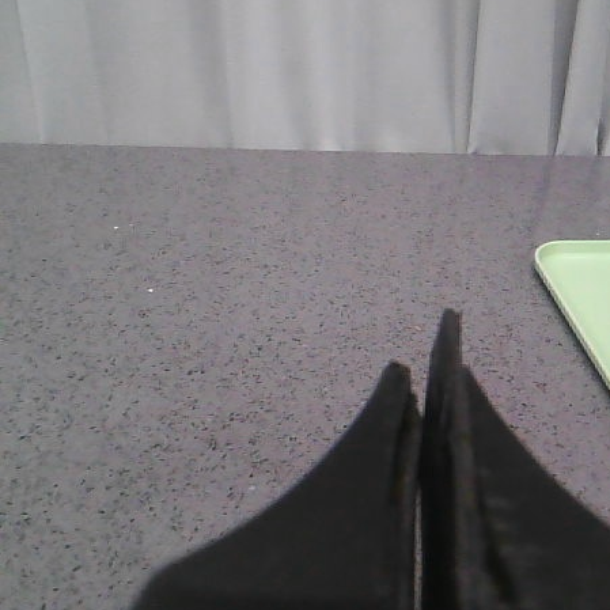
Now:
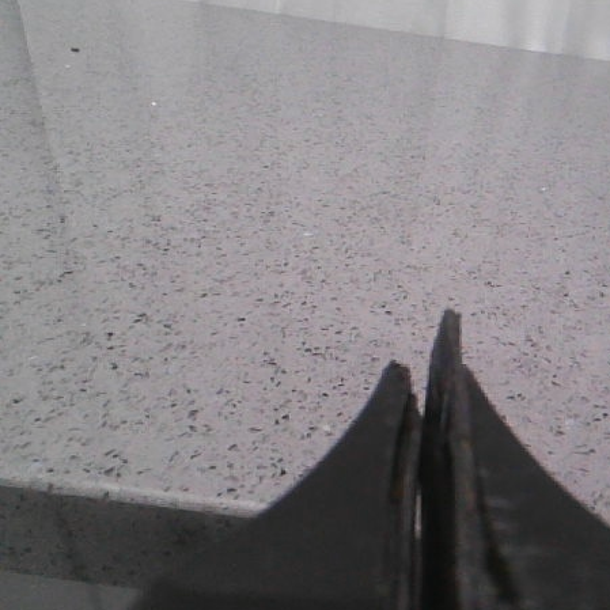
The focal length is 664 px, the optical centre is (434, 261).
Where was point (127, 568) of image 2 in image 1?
out of view
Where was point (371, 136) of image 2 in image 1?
[145, 345]
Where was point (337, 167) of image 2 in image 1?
[104, 412]
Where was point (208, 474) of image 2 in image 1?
out of view
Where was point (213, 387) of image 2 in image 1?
out of view
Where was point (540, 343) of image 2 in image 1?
out of view
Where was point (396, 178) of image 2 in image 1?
[168, 414]
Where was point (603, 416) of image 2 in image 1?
out of view
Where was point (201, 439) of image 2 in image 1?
out of view
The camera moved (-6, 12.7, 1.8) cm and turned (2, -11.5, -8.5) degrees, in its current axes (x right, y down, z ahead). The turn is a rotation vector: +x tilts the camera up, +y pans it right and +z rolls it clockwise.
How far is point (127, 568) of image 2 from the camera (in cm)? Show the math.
In image 1: out of view, so can't triangulate
Depth ≈ 17.9 cm
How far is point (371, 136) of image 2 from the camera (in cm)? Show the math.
In image 1: (145, 345)
Lens distortion: small
With the camera's turn undone = (145, 345) rotated by (-2, 11.5, 8.5) degrees = (281, 331)
Parallax in y = 331 - 136 = 195 px
Pixels from centre = 331 - 261 = 70 px
Depth = (focal length · move down - pixels from centre · move ahead) / parallax = (664 · 12.7 - 70 · 1.8) / 195 = (8432.8 - 126) / 195 = 8306.8 / 195 = 42.6 cm
